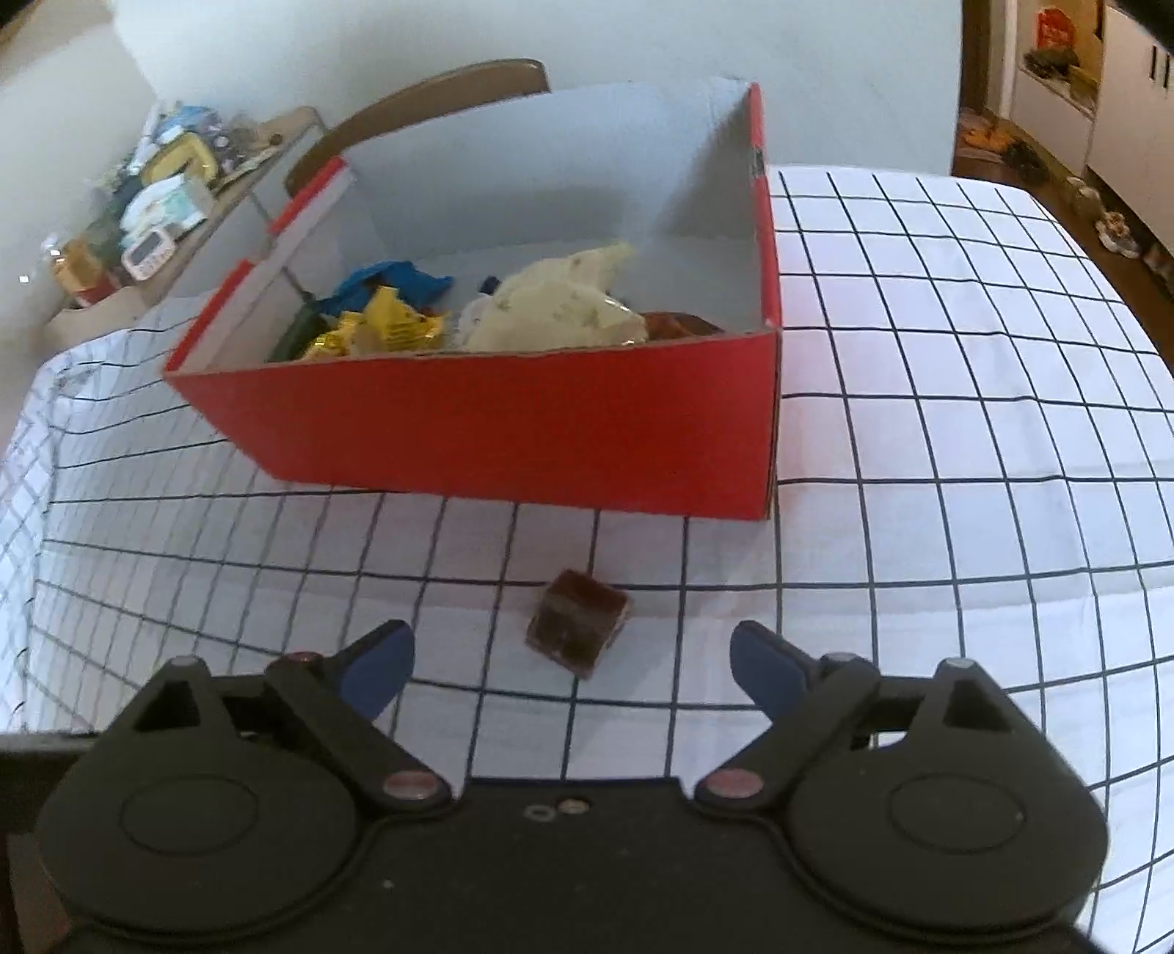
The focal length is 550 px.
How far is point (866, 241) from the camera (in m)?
0.285
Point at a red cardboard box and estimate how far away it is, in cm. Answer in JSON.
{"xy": [491, 190], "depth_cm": 31.6}
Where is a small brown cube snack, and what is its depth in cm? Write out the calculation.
Pixel: (580, 614)
Edges: (552, 660), (600, 582)
Apparent span = sqrt((600 - 552)^2 + (660 - 582)^2) = 92 px
Actual span ≈ 3.3 cm
Depth = focal length * actual span / apparent span = 550 * 3.3 / 92 = 19.7 cm
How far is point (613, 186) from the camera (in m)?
0.298
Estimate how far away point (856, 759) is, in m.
0.057
